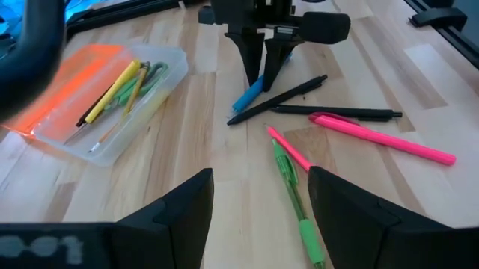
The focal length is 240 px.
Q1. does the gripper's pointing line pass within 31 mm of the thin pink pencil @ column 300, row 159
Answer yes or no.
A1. no

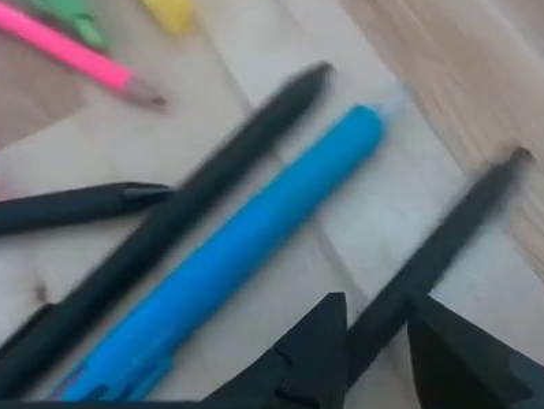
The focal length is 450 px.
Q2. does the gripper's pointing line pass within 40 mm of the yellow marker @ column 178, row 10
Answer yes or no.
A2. no

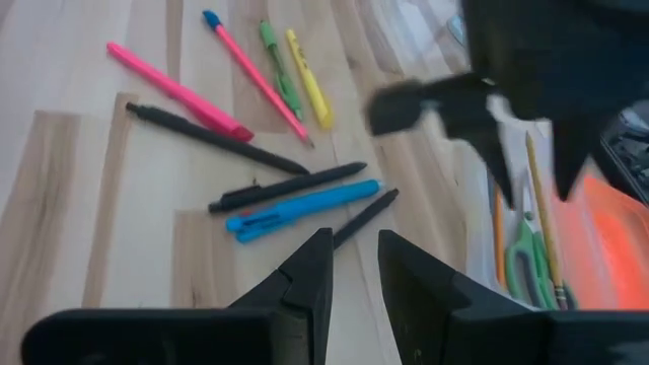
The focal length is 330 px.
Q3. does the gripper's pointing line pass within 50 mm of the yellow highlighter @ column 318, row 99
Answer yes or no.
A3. yes

